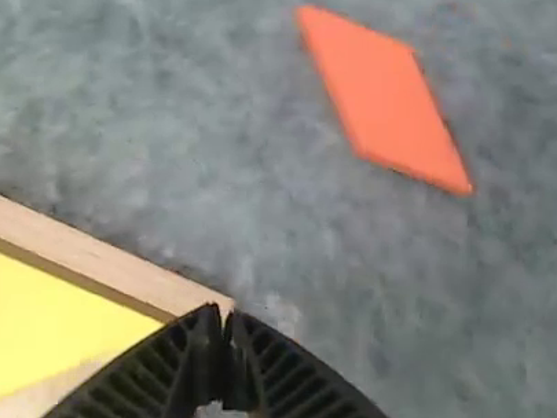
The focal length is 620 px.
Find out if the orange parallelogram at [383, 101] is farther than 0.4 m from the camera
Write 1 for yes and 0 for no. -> 0
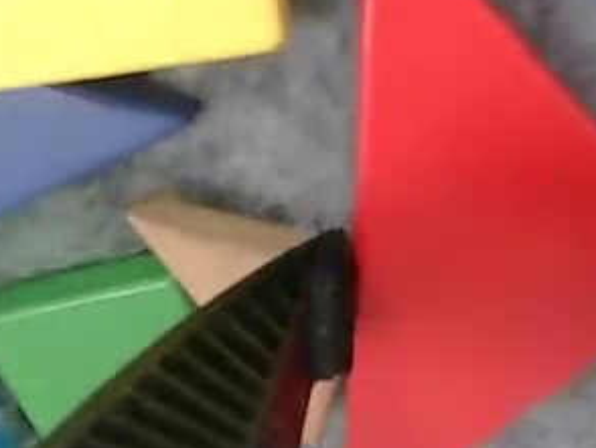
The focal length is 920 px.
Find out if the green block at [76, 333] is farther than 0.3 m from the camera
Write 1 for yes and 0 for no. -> 0
